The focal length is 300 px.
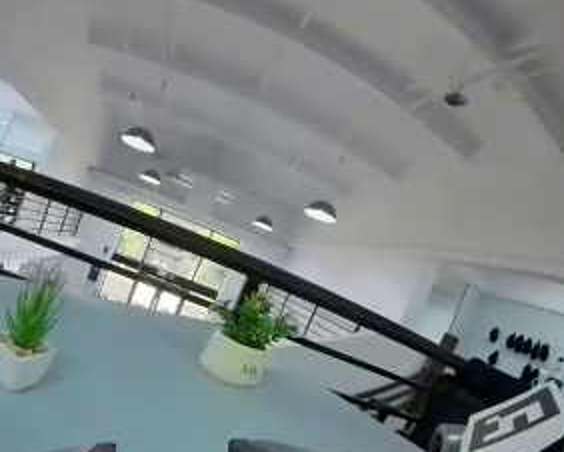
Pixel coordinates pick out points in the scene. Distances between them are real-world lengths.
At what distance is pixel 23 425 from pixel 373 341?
3022mm

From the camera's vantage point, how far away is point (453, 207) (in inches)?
189.93

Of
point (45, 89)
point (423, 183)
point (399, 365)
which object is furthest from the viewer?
point (423, 183)

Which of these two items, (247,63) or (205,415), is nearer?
(205,415)

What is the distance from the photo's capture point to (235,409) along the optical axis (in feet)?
1.317

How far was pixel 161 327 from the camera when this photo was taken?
0.613 meters

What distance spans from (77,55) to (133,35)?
87.0 cm

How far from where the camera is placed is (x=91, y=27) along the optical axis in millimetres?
3547

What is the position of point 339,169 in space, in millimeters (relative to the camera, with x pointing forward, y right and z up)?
(5664, 1006, 1001)

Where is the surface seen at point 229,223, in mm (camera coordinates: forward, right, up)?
(6488, -1099, 81)

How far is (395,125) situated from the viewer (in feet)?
14.519

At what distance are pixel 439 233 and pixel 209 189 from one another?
4.147m

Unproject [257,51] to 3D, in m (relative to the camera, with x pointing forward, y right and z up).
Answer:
(3.836, -0.207, 2.233)

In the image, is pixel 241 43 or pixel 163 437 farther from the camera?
pixel 241 43

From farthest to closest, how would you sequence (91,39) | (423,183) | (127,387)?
1. (423,183)
2. (91,39)
3. (127,387)

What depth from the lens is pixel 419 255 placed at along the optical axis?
191.46 inches

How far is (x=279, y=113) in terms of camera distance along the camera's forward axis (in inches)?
189.15

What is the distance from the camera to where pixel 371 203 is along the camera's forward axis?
5.888 m

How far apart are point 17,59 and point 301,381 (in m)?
4.089

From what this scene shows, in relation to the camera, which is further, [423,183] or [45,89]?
[423,183]

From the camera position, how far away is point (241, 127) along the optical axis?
5219 mm

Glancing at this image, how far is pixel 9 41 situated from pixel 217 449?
3.978 m

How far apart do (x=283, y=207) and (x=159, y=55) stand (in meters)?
3.647
